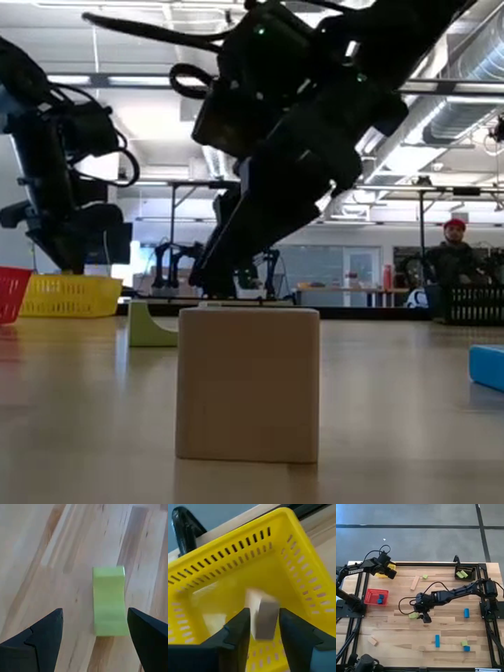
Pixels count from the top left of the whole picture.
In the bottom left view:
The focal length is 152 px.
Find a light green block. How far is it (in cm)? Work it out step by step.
Pixel: (109, 599)
Opposite edges: (108, 567), (112, 636)
Size in pixels = √((112 - 108)² + (636 - 567)²) = 69 px
Physical size ≈ 6.1 cm
Distance from the camera = focal length · physical size / size in pixels = 152 · 6.1 / 69 = 13.4 cm
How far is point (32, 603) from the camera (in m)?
0.163
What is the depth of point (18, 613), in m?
0.160
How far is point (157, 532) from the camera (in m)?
0.177
